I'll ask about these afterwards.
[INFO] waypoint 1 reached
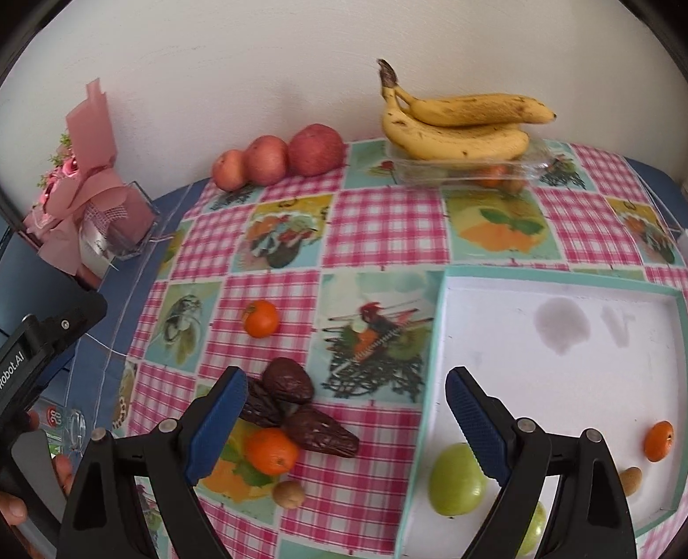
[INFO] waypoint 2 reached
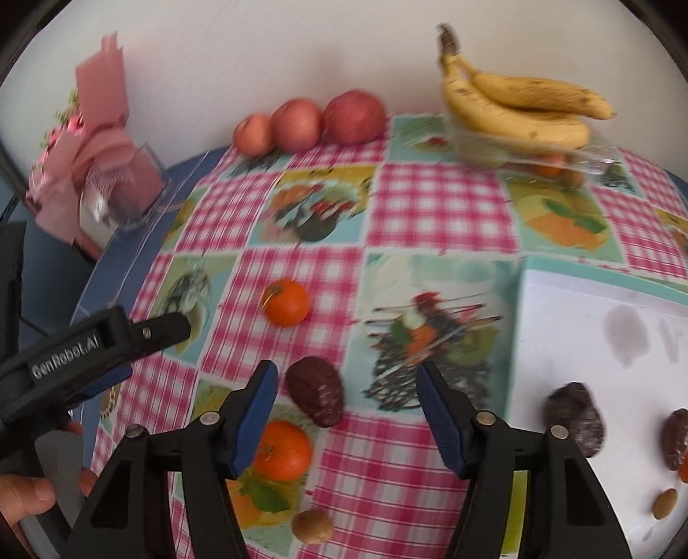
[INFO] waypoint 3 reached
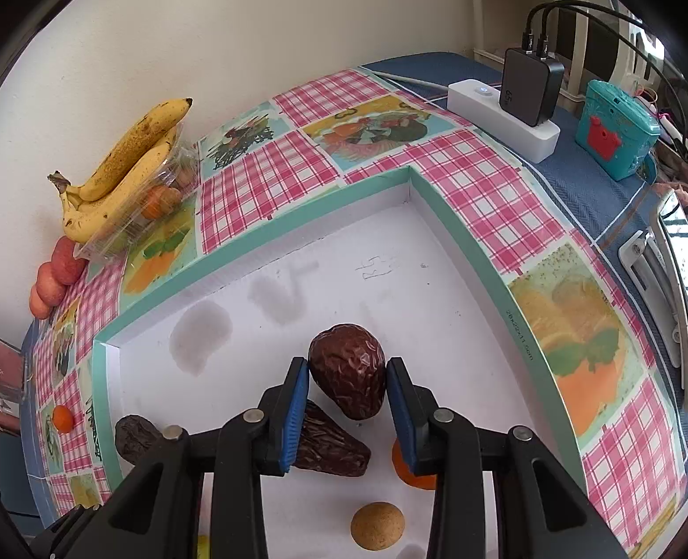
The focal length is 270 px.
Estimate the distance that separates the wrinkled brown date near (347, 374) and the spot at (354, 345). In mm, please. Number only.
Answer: 12
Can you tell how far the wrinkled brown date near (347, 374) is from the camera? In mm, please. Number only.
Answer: 105
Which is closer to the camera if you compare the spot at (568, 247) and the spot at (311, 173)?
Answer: spot at (568, 247)
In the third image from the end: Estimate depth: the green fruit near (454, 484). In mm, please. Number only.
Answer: 110
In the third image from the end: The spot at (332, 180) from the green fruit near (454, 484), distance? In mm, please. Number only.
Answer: 348
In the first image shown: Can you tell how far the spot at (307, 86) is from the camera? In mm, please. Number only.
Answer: 320
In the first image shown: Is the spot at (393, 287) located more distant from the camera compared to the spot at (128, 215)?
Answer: No.
